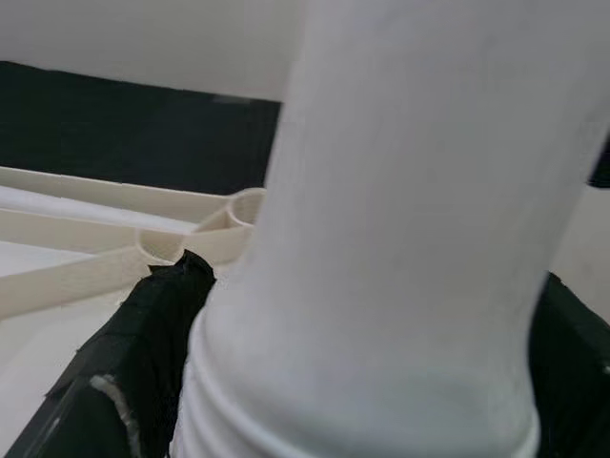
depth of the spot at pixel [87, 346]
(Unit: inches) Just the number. 2.4
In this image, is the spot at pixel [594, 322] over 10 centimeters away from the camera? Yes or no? no
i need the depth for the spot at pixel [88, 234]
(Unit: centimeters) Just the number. 29.6
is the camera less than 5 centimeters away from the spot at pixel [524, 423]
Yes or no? no
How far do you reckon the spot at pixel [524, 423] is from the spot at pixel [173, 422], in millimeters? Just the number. 60
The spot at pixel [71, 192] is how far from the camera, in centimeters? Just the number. 31.7
